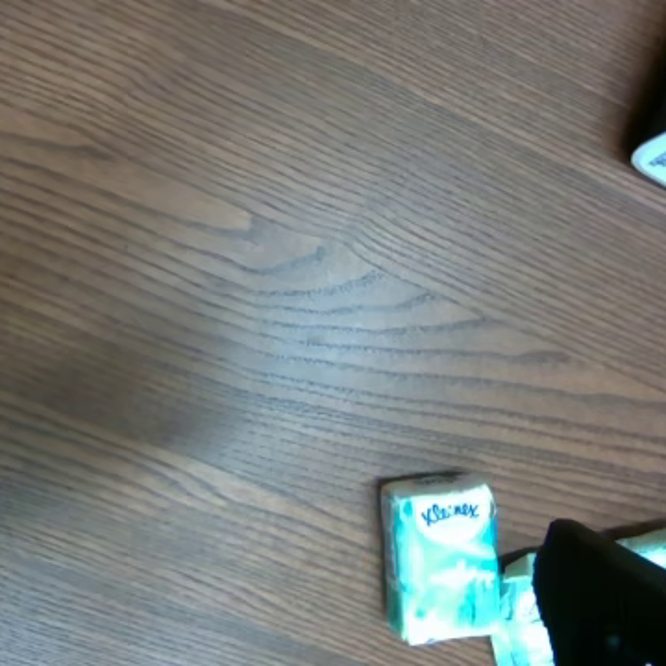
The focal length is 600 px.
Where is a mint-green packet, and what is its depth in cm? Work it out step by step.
Position in the image: (437, 507)
Edge pixels: (386, 562), (497, 556)
Size in the image = sqrt((497 - 386)^2 + (562 - 556)^2) = 111 px
Physical size: about 5.2 cm
Depth = focal length * physical size / size in the image = 600 * 5.2 / 111 = 28.1 cm
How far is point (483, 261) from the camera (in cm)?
31.1
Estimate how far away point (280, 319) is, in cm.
29.8
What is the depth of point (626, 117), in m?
0.317
